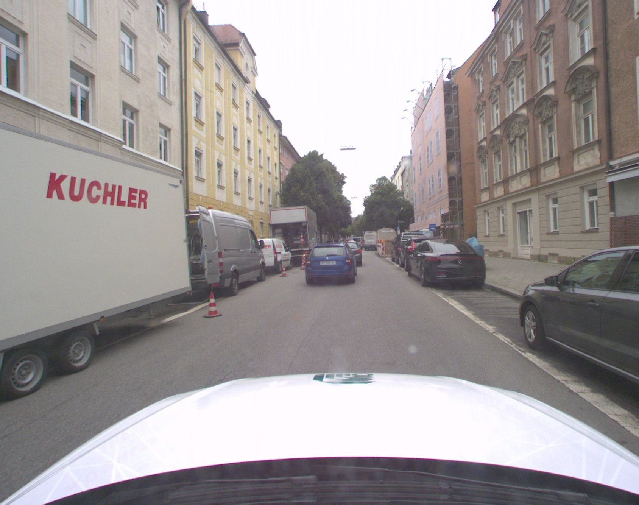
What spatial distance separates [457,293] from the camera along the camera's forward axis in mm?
10053

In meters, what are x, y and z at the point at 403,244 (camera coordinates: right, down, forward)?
(4.43, -0.43, 19.01)

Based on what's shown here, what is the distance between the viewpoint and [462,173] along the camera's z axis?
3050 cm

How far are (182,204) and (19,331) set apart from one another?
13.0ft

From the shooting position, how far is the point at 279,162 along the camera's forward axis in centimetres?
4790

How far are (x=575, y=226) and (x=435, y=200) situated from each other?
21.2m

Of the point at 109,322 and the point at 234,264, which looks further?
the point at 234,264

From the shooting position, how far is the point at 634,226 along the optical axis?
1132cm

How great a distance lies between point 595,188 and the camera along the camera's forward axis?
1411cm

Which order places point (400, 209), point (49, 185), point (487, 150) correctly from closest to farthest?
point (49, 185) → point (487, 150) → point (400, 209)

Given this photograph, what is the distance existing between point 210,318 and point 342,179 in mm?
66292

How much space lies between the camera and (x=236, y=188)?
105ft

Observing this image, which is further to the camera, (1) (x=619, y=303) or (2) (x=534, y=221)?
(2) (x=534, y=221)

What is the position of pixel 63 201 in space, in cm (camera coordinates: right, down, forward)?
(-314, -62, 466)

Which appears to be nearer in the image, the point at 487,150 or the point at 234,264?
the point at 234,264

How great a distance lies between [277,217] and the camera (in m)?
24.6

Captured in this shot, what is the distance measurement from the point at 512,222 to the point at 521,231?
0.70m

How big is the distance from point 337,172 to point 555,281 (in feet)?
229

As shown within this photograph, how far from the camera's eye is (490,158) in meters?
24.1

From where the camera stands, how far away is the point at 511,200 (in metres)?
20.8

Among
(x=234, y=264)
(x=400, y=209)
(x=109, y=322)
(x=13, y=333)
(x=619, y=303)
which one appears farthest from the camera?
(x=400, y=209)

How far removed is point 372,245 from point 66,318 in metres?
47.7

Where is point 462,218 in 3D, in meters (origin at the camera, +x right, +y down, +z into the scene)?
(12.54, -2.90, 31.31)
